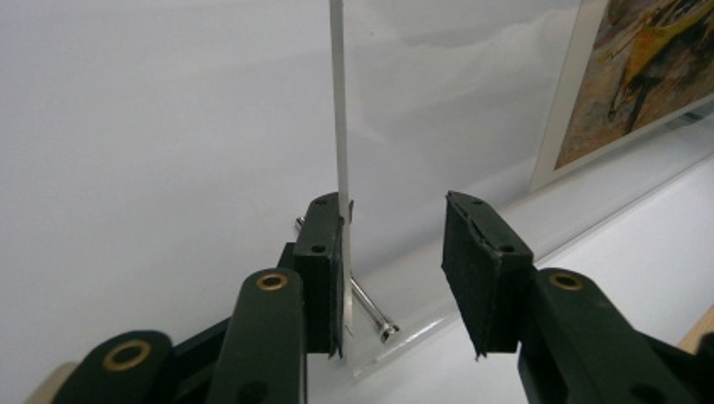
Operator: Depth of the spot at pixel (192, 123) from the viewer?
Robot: 19.3 centimetres.
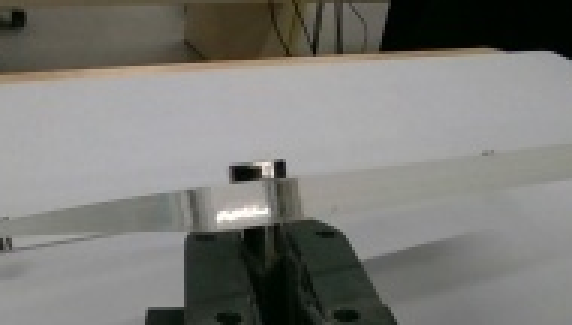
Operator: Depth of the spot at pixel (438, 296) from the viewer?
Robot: 32.4 centimetres.
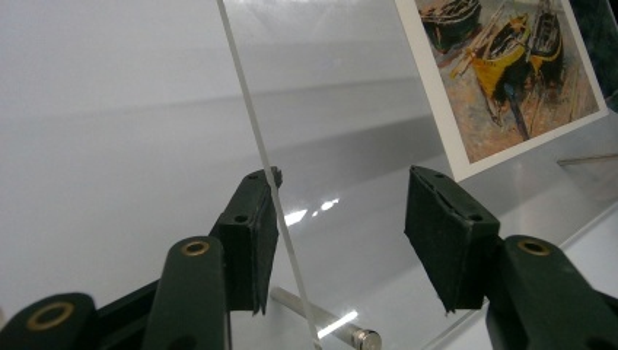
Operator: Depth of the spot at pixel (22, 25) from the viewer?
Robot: 21.8 centimetres.
